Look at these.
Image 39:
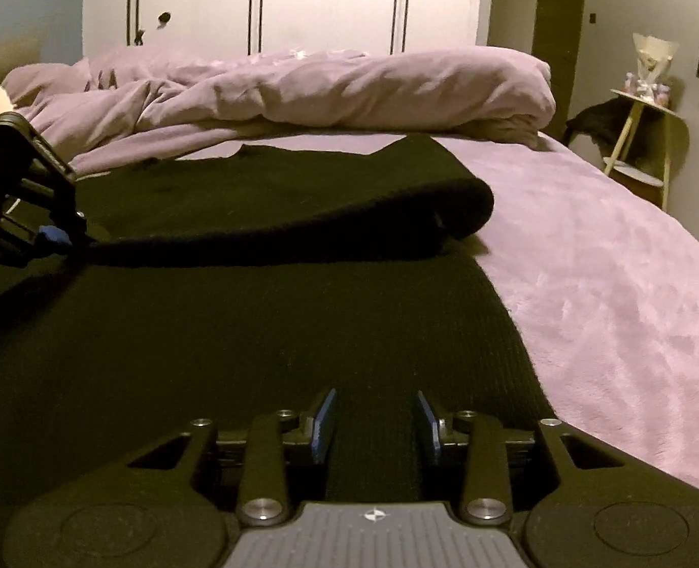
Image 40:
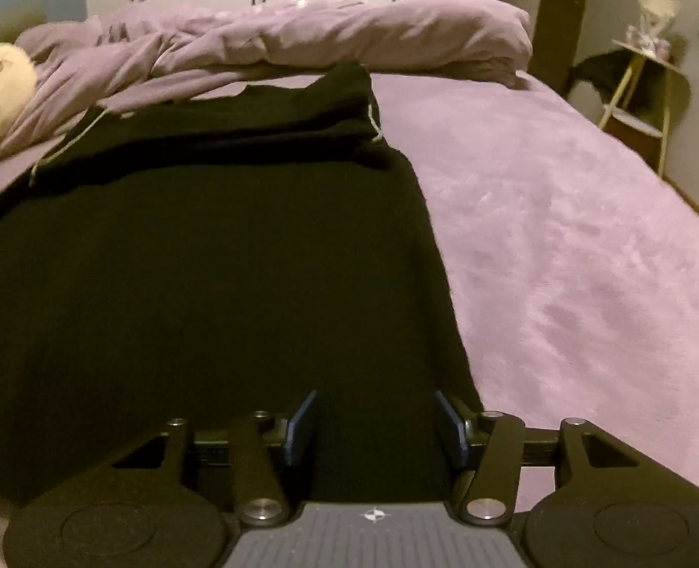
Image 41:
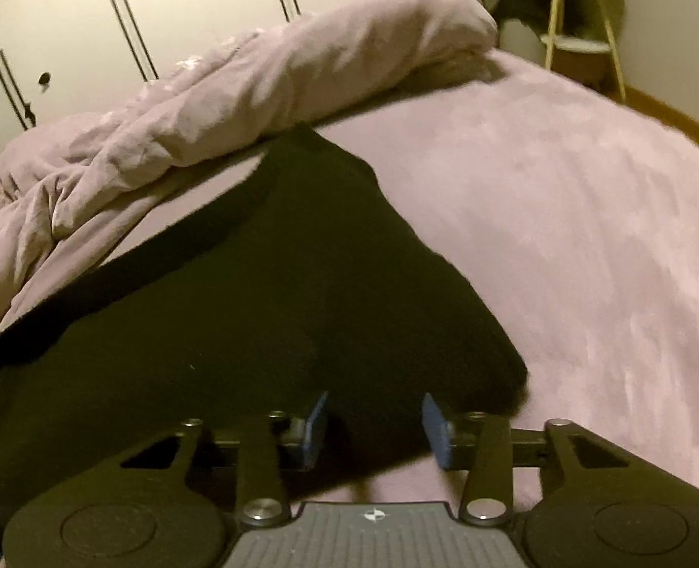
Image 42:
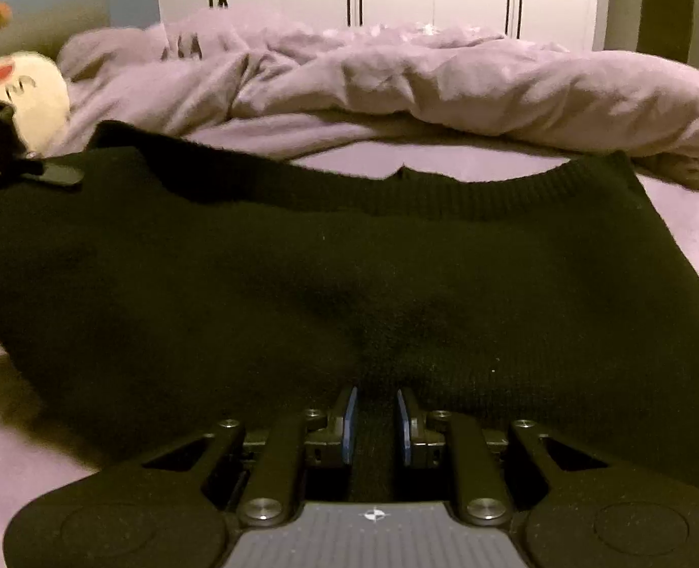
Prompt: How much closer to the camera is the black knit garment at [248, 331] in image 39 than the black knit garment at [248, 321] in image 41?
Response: 3.0 cm

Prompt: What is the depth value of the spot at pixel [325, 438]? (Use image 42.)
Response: 9.2 cm

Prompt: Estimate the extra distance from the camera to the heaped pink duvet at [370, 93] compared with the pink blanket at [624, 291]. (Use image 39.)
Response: 34.0 cm

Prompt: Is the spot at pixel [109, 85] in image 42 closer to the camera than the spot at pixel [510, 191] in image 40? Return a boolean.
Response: false

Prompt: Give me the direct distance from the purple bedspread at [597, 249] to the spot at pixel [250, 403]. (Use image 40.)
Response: 25.7 cm

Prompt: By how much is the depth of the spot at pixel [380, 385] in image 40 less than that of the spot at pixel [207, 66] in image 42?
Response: 31.7 cm

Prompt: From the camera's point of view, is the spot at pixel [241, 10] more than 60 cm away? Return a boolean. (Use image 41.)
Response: true

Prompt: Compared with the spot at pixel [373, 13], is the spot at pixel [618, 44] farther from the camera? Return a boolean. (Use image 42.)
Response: true

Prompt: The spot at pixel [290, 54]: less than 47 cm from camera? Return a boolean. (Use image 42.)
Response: false

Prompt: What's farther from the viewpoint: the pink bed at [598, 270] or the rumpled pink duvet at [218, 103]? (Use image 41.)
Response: the rumpled pink duvet

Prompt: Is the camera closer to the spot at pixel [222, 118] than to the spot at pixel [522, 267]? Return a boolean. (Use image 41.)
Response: false

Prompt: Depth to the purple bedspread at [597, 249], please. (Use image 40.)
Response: 23.8 cm

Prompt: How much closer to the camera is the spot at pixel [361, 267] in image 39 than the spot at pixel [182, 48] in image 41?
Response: 127.4 cm

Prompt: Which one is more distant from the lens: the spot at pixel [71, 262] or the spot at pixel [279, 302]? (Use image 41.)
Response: the spot at pixel [71, 262]

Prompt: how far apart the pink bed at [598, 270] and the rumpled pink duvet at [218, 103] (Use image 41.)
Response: 48.1 cm

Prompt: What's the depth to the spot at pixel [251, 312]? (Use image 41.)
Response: 20.0 cm

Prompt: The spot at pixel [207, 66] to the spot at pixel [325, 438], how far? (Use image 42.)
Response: 55.9 cm

